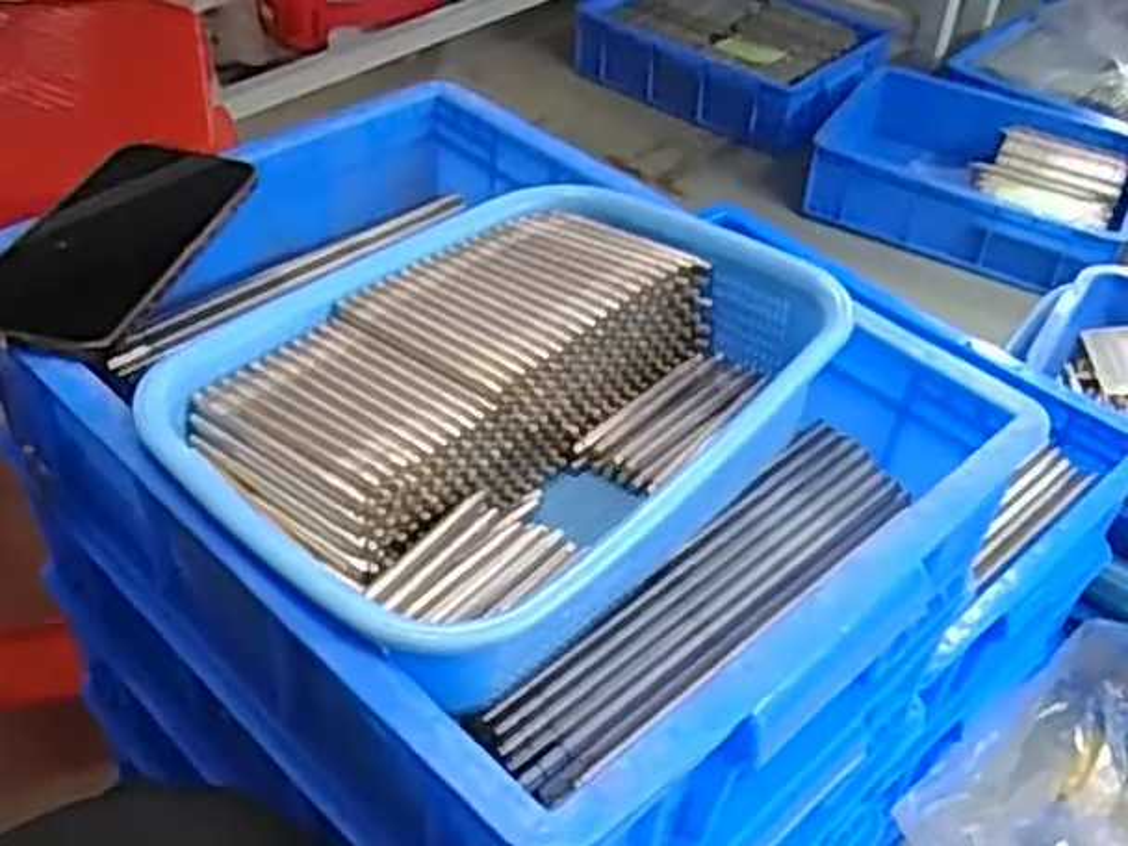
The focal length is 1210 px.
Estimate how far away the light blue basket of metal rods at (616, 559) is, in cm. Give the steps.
Opposite edges: (286, 583), (685, 211)
Actual size ≈ 24.0 cm
Apparent size = sqrt((685 - 286)^2 + (583 - 211)^2) = 546 px
Depth = focal length * actual size / apparent size = 1210 * 24.0 / 546 = 53.2 cm
